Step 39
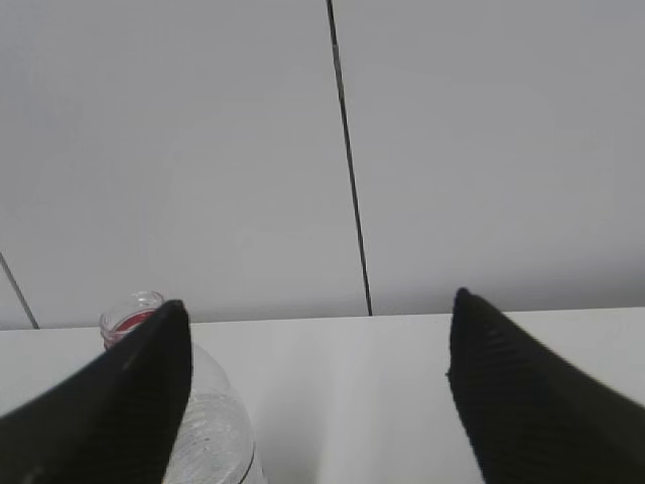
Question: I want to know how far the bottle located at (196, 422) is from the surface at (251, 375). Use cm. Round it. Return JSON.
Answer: {"estimate_cm": 27}

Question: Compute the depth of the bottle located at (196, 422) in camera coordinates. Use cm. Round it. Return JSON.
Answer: {"estimate_cm": 22}

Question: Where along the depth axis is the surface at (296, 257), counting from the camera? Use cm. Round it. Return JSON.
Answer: {"estimate_cm": 53}

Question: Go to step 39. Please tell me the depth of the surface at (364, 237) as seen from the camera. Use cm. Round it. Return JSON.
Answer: {"estimate_cm": 51}

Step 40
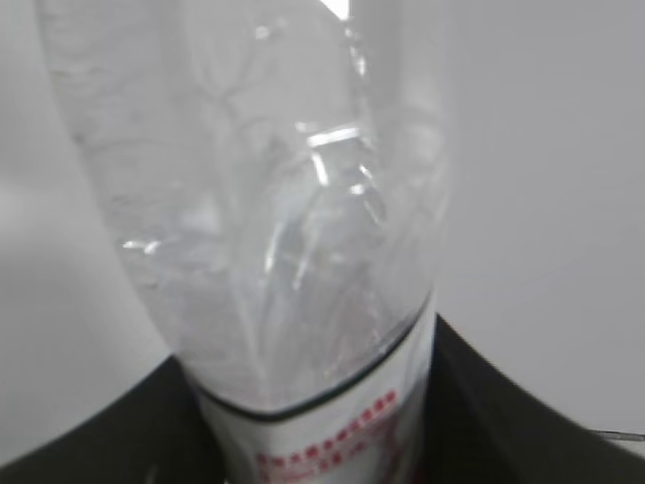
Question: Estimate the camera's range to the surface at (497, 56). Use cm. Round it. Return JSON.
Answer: {"estimate_cm": 29}

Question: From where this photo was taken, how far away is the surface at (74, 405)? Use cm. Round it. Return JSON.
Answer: {"estimate_cm": 31}

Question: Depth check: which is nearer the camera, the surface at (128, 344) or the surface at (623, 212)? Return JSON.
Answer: {"estimate": "surface at (623, 212)"}

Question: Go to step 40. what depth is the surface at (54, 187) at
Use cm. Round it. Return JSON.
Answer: {"estimate_cm": 30}

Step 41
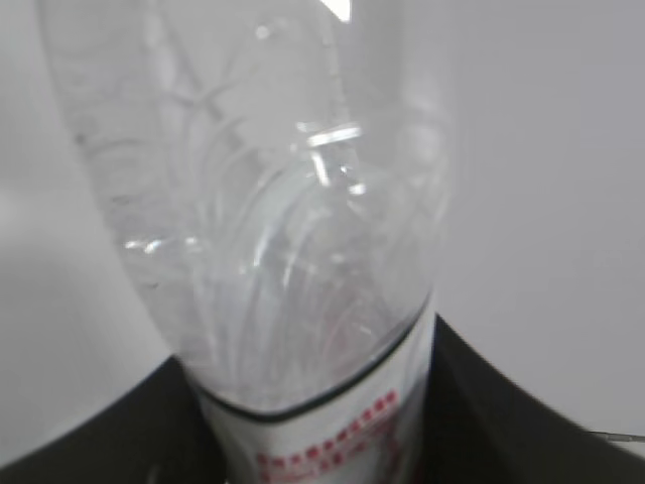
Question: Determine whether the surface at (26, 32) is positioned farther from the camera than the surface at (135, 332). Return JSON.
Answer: {"estimate": false}

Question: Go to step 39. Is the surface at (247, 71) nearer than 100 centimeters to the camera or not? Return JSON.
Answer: {"estimate": true}

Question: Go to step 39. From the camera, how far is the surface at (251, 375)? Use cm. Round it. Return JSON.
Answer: {"estimate_cm": 48}

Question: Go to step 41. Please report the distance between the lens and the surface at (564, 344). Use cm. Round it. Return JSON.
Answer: {"estimate_cm": 32}

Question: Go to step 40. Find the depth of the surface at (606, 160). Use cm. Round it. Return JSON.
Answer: {"estimate_cm": 30}

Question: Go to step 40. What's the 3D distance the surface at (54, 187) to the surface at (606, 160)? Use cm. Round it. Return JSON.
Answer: {"estimate_cm": 33}

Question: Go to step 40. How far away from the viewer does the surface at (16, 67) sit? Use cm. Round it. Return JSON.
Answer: {"estimate_cm": 28}

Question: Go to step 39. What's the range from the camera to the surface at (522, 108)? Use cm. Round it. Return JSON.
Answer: {"estimate_cm": 43}

